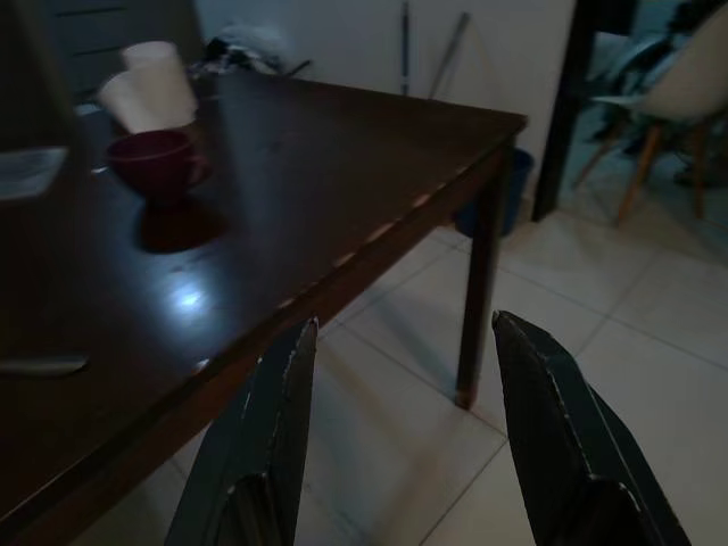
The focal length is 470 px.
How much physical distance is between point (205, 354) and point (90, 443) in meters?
0.082

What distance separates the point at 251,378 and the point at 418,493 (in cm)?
90.3

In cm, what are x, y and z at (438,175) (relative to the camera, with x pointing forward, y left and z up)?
(53.1, -7.8, 10.9)

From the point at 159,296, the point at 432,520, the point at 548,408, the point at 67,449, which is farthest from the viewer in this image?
the point at 432,520

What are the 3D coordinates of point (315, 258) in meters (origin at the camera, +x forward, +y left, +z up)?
(0.408, 0.047, 0.011)

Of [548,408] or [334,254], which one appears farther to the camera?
[334,254]

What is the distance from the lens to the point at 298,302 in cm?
36.9

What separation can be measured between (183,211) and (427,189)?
258 mm

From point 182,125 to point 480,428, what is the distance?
0.831 meters

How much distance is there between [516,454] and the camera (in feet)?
0.291

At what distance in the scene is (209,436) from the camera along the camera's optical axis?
0.251 ft

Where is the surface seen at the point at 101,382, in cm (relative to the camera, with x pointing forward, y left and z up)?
(30.0, 17.3, -7.2)

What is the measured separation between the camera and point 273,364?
8.6 centimetres

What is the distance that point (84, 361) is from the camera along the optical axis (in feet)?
1.032

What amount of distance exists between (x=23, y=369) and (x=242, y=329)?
0.145 m

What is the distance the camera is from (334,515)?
86.1cm

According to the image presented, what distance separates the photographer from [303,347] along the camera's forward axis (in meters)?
0.095

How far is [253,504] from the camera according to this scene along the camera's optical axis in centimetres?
6.6

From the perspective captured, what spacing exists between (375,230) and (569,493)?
37.7 cm

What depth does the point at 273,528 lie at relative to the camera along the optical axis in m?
0.068

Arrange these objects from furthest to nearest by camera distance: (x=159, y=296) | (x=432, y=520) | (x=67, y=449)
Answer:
(x=432, y=520), (x=159, y=296), (x=67, y=449)

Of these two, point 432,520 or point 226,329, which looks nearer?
point 226,329

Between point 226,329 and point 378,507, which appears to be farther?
point 378,507
